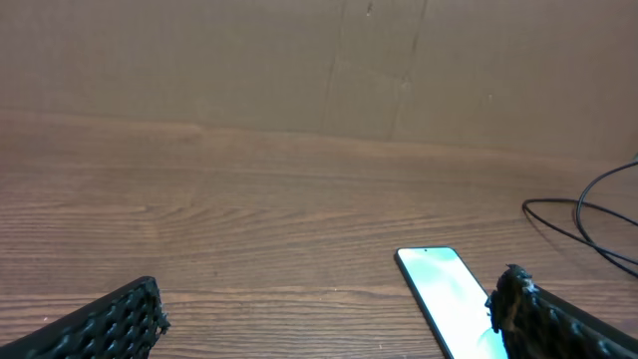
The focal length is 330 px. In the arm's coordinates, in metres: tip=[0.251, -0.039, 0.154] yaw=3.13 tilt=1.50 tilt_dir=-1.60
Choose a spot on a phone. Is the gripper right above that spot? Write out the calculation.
Phone: pixel (452, 297)
Where the gripper would land: below the image
Gap right in the image ≈ 0.162 m
Gap up in the image ≈ 0.152 m
Image right, in the arm's axes = (cos(yaw), sin(yaw)) = (cos(3.13), sin(3.13)) = (-1.000, 0.012)
Image up, in the arm's axes = (-sin(yaw), cos(yaw)) = (-0.012, -1.000)
Move = gap right × image right + gap up × image up = 0.162 × (-1.000, 0.012) + 0.152 × (-0.012, -1.000) = (-0.164, -0.150) m
Goal = tip + move = (0.251, -0.039) + (-0.164, -0.150) = (0.087, -0.189) m
Distance to move = √((-0.164)² + (-0.150)²) = 0.222 m
Lined up (within 0.02 m)? 0.222 ≥ 0.02, so no
